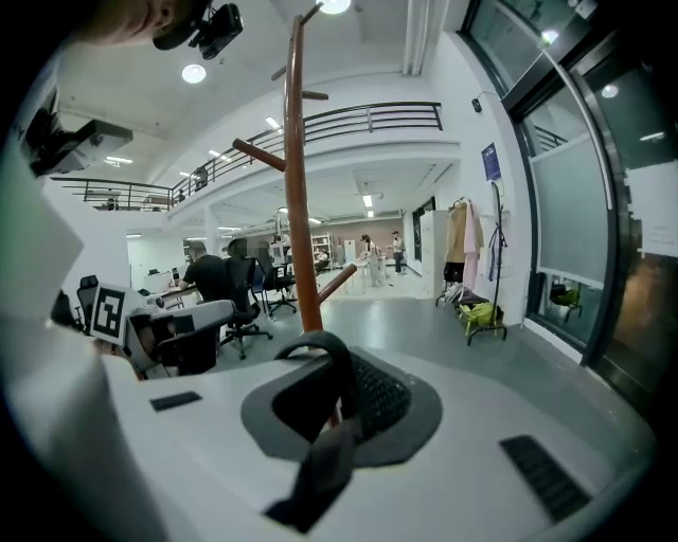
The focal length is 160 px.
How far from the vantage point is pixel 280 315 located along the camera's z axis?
258.8cm

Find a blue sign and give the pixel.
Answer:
(491,161)

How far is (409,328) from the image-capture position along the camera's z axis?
1.946 metres

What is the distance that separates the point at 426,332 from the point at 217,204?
517.5 centimetres

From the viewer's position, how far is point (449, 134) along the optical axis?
6.508ft

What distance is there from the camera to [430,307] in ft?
8.112

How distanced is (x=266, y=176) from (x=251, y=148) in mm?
3442

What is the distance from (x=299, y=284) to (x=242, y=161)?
15.340 feet

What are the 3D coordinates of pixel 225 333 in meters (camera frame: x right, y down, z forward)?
(-1.688, 0.930, 1.895)

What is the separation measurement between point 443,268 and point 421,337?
5.793 ft

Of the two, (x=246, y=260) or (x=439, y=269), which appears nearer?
(x=246, y=260)

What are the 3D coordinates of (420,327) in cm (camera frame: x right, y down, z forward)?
(101.2, 76.8, 191.1)

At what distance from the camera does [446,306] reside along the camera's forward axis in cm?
238.2

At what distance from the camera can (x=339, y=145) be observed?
239.5cm

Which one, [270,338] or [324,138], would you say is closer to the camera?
[270,338]

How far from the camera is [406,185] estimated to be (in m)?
4.273

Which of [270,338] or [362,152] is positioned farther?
[362,152]

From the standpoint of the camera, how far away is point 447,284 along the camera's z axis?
2247mm
